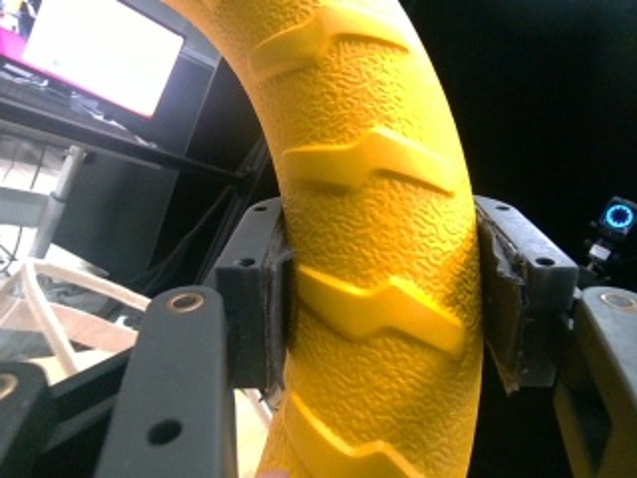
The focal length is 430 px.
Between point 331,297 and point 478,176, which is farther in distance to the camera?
point 478,176

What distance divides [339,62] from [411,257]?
41mm

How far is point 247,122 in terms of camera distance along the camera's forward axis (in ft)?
5.365

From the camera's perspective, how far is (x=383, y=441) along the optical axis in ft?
0.264

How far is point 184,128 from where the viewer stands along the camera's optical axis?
182.6cm

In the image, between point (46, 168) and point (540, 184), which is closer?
point (540, 184)

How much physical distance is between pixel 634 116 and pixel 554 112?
0.571 ft

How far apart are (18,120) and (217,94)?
740 millimetres

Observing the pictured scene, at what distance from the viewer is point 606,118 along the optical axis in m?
0.988

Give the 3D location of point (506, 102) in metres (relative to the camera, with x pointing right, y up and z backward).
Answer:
(0.501, 0.363, -1.112)

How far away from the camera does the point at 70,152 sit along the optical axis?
175.4 cm

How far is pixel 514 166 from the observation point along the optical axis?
1.113 meters

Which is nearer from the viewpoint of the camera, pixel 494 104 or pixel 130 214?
pixel 494 104

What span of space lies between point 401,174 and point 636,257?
3.784ft

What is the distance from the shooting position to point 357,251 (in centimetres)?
8.4

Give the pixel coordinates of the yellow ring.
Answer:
[377, 249]

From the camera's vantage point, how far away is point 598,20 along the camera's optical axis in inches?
38.89

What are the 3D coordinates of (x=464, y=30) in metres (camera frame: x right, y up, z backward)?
(0.404, 0.574, -1.160)
